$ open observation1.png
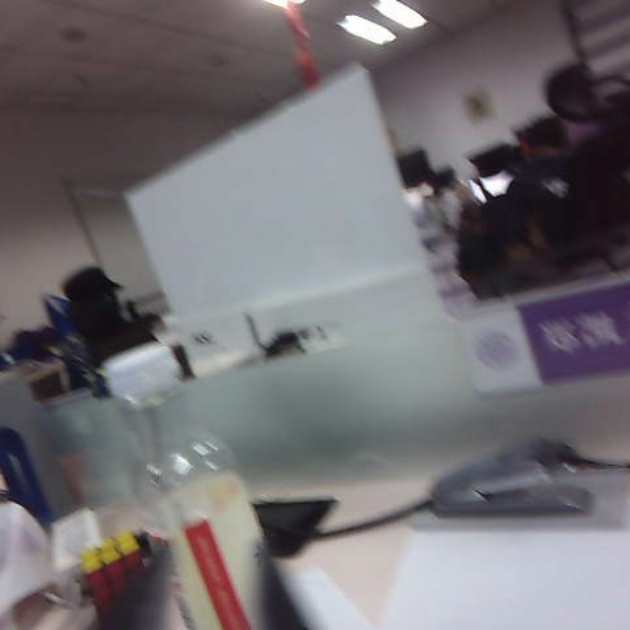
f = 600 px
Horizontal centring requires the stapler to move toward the left.
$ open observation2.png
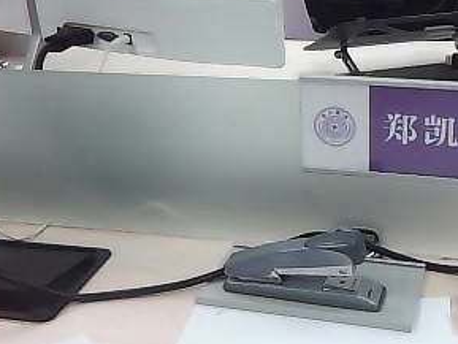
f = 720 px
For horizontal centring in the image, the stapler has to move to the left.
